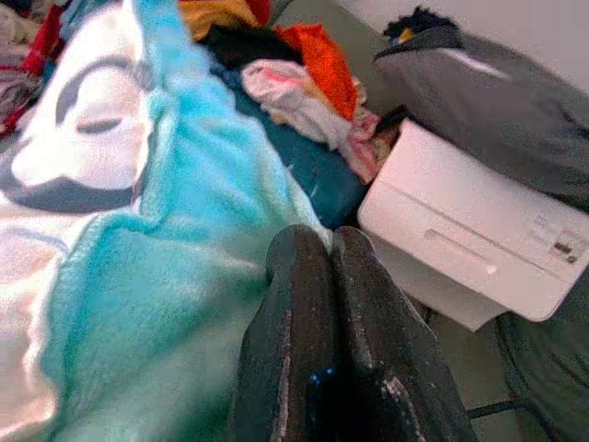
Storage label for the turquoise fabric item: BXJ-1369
Q: How much distance separates the camera from the fleece at column 139, row 239, in meters? Answer in JSON.
A: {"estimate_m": 0.095}
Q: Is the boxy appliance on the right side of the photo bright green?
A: No, the boxy appliance is white.
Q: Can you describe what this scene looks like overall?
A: A dark gripper reaches toward a soft turquoise and white fabric item in a cluttered room. Behind it is a pile of colourful clothes or cloths, and on the right is a white, box-shaped appliance with a grey item on top.
Q: distance camera point column 468, row 281
Measure in meters. Answer in JSON.
A: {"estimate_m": 0.657}
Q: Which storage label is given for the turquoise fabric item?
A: The storage label for the turquoise fabric item is BXJ-1369.
Q: Estimate depth: point column 555, row 223. Measure in meters. Answer in JSON.
A: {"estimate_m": 0.631}
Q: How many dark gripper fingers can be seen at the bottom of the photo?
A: Two
Q: what is distance between the fleece at column 139, row 239 and point column 324, row 74
Measure in meters. Answer in JSON.
A: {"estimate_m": 0.733}
